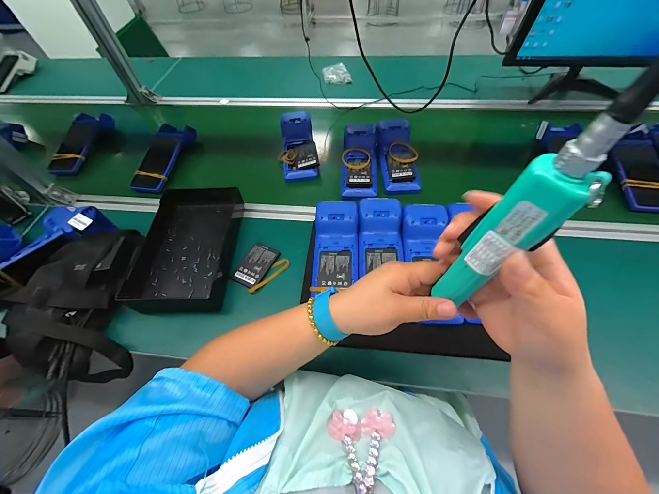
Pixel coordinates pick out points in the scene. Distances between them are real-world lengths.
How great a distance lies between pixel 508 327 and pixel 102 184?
3.395ft

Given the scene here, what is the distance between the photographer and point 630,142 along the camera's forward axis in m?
0.638

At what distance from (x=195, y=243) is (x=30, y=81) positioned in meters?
1.188

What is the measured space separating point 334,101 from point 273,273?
0.569 meters

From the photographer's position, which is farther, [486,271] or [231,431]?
[231,431]

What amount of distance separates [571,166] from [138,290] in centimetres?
59.8

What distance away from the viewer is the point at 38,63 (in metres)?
1.084

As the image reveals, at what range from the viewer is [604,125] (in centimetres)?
13.1

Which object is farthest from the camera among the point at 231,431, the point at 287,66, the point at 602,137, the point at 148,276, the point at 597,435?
the point at 287,66

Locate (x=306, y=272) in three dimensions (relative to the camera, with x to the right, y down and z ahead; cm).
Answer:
(-4.2, 4.8, 52.1)

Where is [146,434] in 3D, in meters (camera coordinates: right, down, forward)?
(-0.168, 0.172, 0.260)

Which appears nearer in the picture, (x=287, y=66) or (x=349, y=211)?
(x=349, y=211)

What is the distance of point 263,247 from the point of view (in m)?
0.562

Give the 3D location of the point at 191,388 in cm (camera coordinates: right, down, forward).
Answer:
(-14.7, 15.1, 30.2)

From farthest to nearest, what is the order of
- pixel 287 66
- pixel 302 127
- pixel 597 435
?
1. pixel 287 66
2. pixel 302 127
3. pixel 597 435

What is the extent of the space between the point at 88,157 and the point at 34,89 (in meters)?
0.721

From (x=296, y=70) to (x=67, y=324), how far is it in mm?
1163

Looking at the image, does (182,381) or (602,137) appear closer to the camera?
(602,137)

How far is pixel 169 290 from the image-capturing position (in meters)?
0.520

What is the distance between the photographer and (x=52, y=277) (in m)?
0.477

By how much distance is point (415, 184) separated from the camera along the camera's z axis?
2.062 ft

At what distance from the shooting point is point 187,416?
0.920 ft

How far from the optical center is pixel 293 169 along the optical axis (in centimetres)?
69.0
